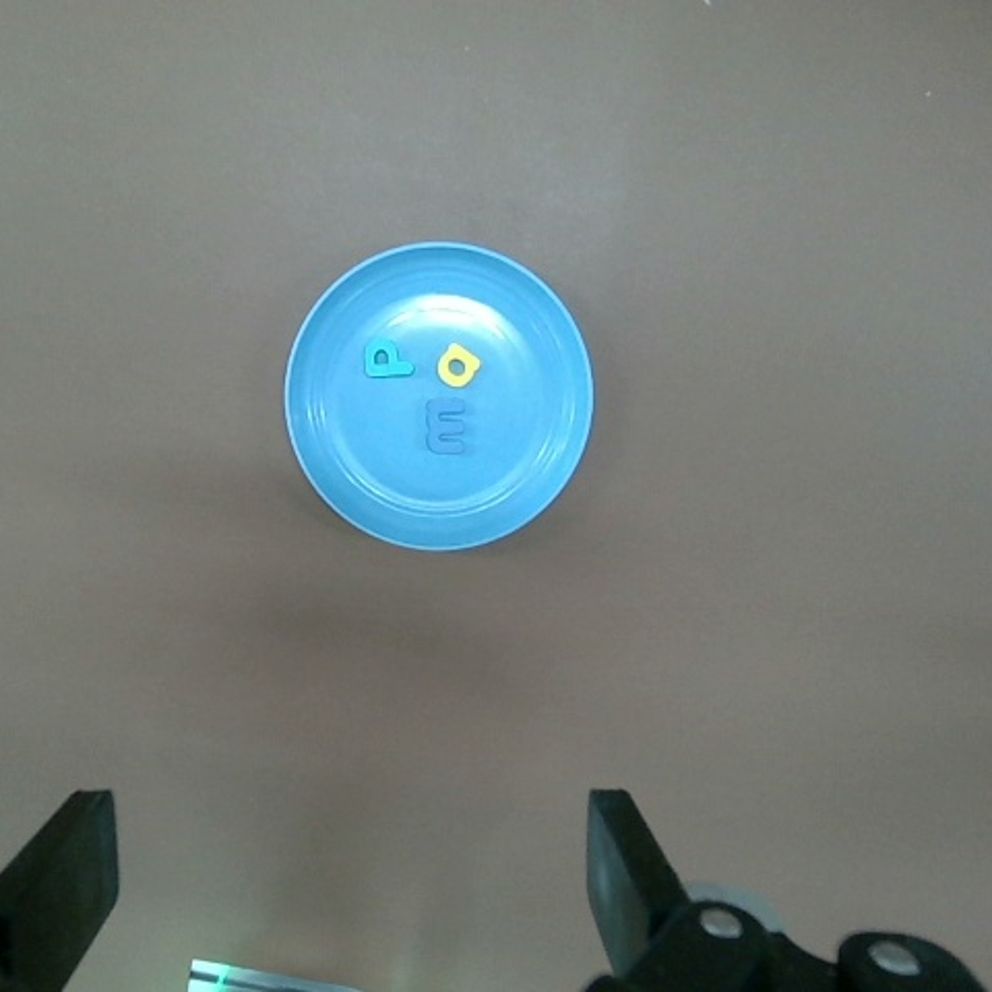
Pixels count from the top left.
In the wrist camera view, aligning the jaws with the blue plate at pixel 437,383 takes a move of 0.03 m to the right and 0.11 m up.
